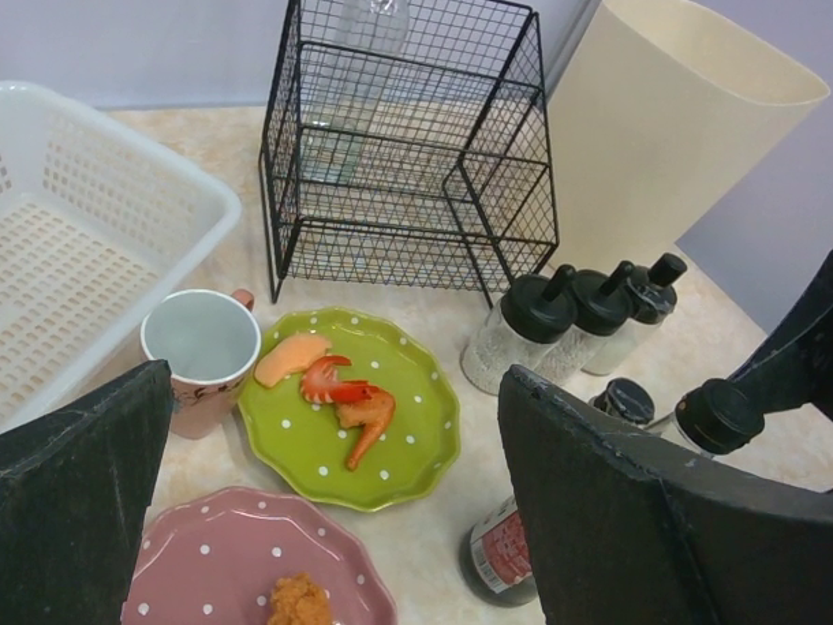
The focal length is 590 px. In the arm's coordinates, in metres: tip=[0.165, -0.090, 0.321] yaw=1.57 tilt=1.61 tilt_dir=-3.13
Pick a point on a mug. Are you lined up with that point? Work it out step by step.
Mug: pixel (201, 329)
Going straight down, the gripper lands: below the picture
Gap right in the picture ≈ -0.043 m
Gap up in the picture ≈ 0.203 m
Picture right, in the arm's axes = (cos(yaw), sin(yaw)) = (cos(1.57), sin(1.57)) = (0.001, 1.000)
Picture up, in the arm's axes = (-sin(yaw), cos(yaw)) = (-1.000, 0.001)
Move = gap right · picture right + gap up · picture up = -0.043 · (0.001, 1.000) + 0.203 · (-1.000, 0.001) = (-0.203, -0.043) m
Target = tip + move = (0.165, -0.090) + (-0.203, -0.043) = (-0.038, -0.133) m
Distance to move = √((-0.203)² + (-0.043)²) = 0.208 m
Lined up (within 0.02 m)? 0.208 ≥ 0.02, so no
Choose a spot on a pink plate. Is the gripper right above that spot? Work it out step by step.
Pink plate: pixel (236, 541)
Going straight down, the gripper lands: below the picture
Gap right in the picture ≈ 0.005 m
Gap up in the picture ≈ 0.070 m
Picture right, in the arm's axes = (cos(yaw), sin(yaw)) = (cos(1.57), sin(1.57)) = (0.001, 1.000)
Picture up, in the arm's axes = (-sin(yaw), cos(yaw)) = (-1.000, 0.001)
Move = gap right · picture right + gap up · picture up = 0.005 · (0.001, 1.000) + 0.070 · (-1.000, 0.001) = (-0.070, 0.005) m
Target = tip + move = (0.165, -0.090) + (-0.070, 0.005) = (0.095, -0.085) m
Distance to move = √((-0.070)² + 0.005²) = 0.070 m
Lined up (within 0.02 m)? 0.070 ≥ 0.02, so no
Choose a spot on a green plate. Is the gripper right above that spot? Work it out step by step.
Green plate: pixel (297, 438)
Going straight down, the gripper lands: below the picture
Gap right in the picture ≈ 0.045 m
Gap up in the picture ≈ 0.156 m
Picture right, in the arm's axes = (cos(yaw), sin(yaw)) = (cos(1.57), sin(1.57)) = (0.001, 1.000)
Picture up, in the arm's axes = (-sin(yaw), cos(yaw)) = (-1.000, 0.001)
Move = gap right · picture right + gap up · picture up = 0.045 · (0.001, 1.000) + 0.156 · (-1.000, 0.001) = (-0.156, 0.045) m
Target = tip + move = (0.165, -0.090) + (-0.156, 0.045) = (0.009, -0.045) m
Distance to move = √((-0.156)² + 0.045²) = 0.162 m
Lined up (within 0.02 m)? 0.162 ≥ 0.02, so no
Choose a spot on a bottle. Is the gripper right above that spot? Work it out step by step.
Bottle: pixel (530, 320)
Going straight down, the gripper lands: below the picture
Gap right in the picture ≈ 0.224 m
Gap up in the picture ≈ 0.240 m
Picture right, in the arm's axes = (cos(yaw), sin(yaw)) = (cos(1.57), sin(1.57)) = (0.001, 1.000)
Picture up, in the arm's axes = (-sin(yaw), cos(yaw)) = (-1.000, 0.001)
Move = gap right · picture right + gap up · picture up = 0.224 · (0.001, 1.000) + 0.240 · (-1.000, 0.001) = (-0.240, 0.224) m
Target = tip + move = (0.165, -0.090) + (-0.240, 0.224) = (-0.075, 0.134) m
Distance to move = √((-0.240)² + 0.224²) = 0.328 m
Lined up (within 0.02 m)? 0.328 ≥ 0.02, so no
